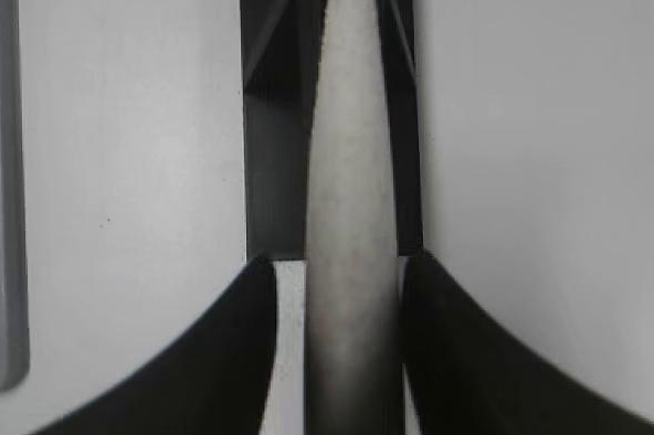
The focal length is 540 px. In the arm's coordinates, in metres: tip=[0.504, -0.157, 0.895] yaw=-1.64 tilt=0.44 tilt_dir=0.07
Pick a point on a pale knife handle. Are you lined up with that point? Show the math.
Pale knife handle: at (348, 215)
Going straight down, the gripper lands at: (342, 297)
Error right in the image ≈ 0.003 m
Error up in the image ≈ 0.019 m
Image right, in the arm's axes = (cos(yaw), sin(yaw)) = (cos(-1.64), sin(-1.64)) = (-0.069, -0.998)
Image up, in the arm's axes = (-sin(yaw), cos(yaw)) = (0.998, -0.069)
Move = error right * image right + error up * image up = 0.003 * (-0.069, -0.998) + 0.019 * (0.998, -0.069) = (0.019, -0.004) m
Target = tip + move = (0.504, -0.157) + (0.019, -0.004) = (0.523, -0.161) m
Length of the move = sqrt(0.019^2 + (-0.004)^2) = 0.019 m
Lined up (within 0.02 m)? 0.019 < 0.02, so yes
